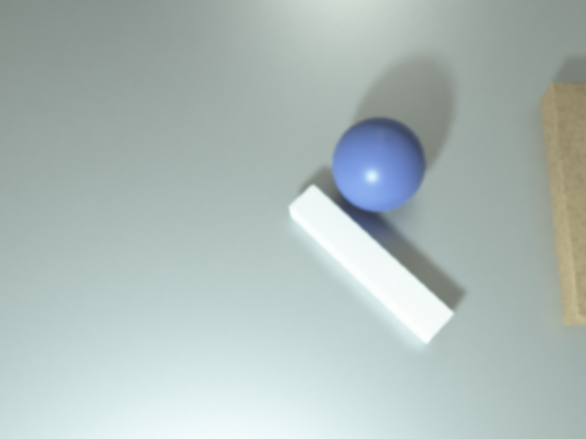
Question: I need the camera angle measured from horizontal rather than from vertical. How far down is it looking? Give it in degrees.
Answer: 70

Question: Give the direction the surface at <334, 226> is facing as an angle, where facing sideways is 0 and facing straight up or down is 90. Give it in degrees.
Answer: 90

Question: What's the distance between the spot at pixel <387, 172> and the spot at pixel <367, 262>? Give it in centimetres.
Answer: 7

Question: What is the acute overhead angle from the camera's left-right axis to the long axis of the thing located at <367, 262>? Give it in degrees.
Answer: 46

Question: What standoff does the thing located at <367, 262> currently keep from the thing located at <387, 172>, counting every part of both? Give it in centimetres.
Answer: 1

